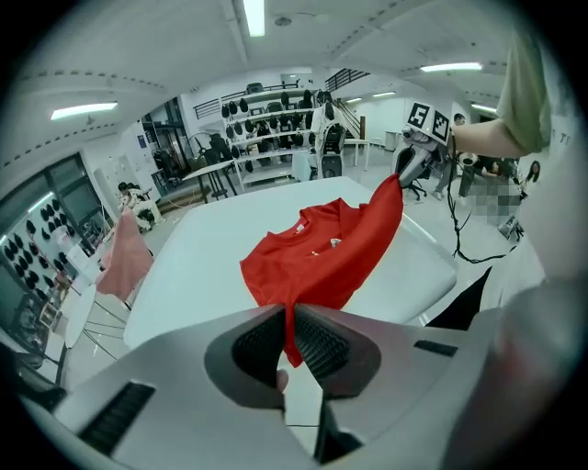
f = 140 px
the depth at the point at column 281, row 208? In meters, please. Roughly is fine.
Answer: Somewhere near 0.46 m.
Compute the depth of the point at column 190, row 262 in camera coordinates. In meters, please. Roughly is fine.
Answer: About 0.32 m from the camera.
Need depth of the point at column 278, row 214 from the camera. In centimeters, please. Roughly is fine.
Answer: Looks like 44 cm.
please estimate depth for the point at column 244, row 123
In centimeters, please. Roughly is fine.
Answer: About 213 cm.
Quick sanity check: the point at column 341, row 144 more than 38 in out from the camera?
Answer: Yes.
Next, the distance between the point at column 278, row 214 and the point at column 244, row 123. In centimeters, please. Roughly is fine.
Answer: I'd say 280 cm.
